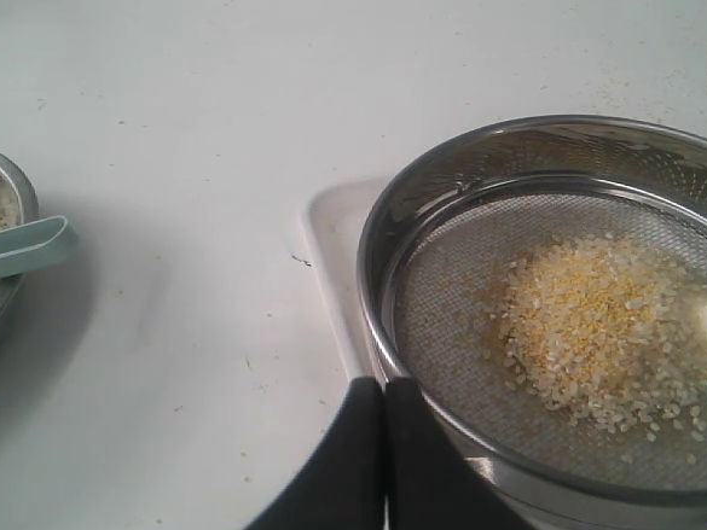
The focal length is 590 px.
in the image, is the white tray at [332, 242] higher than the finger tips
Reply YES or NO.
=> YES.
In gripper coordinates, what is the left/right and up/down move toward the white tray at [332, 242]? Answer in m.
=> Move the gripper 0.025 meters to the left and 0.034 meters down.
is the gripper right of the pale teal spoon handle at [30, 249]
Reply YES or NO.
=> YES
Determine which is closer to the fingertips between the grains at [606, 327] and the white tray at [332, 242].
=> The grains, it's closer.
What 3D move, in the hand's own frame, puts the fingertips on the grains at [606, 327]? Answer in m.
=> Measured from the fingertips in the gripper frame, the grains at [606, 327] lie 0.105 meters to the right, 0.053 meters down and 0.146 meters forward.
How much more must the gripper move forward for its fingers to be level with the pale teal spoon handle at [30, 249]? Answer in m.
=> Something like 0.129 meters.
